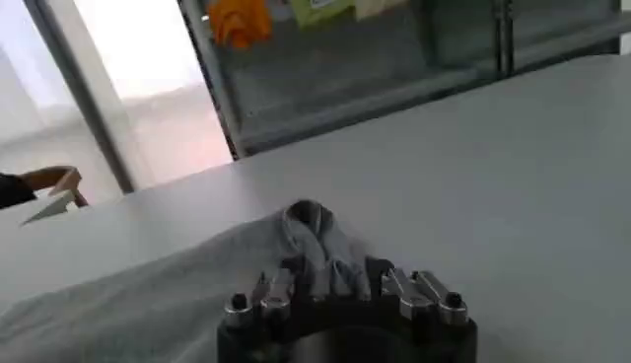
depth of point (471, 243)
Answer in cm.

It's about 23.6 cm away.

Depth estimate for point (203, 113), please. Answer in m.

Point (203, 113) sits about 1.645 m away.

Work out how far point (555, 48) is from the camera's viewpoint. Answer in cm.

It's 126.2 cm away.

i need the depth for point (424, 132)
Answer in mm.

Somewhere near 490 mm.

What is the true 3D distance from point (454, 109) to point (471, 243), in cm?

Straight line: 38.8 cm.

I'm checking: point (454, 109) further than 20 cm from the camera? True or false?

True

